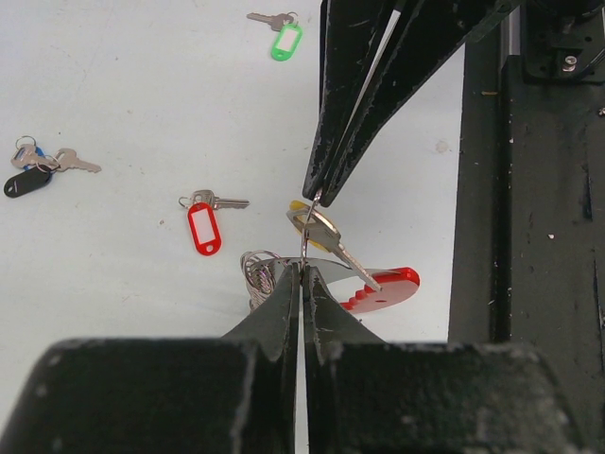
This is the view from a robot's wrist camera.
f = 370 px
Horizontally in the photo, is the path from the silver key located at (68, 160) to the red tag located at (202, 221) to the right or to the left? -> Right
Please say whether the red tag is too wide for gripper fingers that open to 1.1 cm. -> Yes
